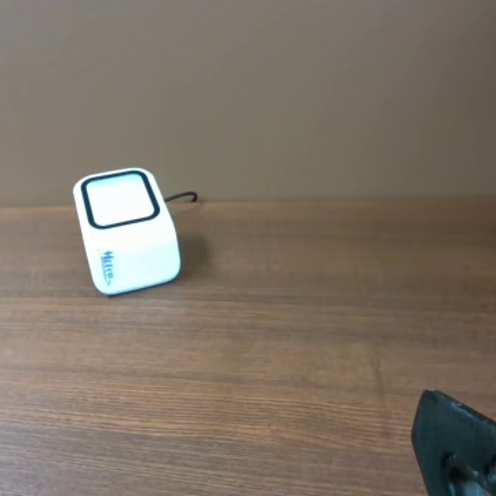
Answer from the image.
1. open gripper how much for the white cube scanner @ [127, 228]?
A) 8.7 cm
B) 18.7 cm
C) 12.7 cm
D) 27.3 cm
A)
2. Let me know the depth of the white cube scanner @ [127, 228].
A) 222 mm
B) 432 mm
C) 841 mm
B)
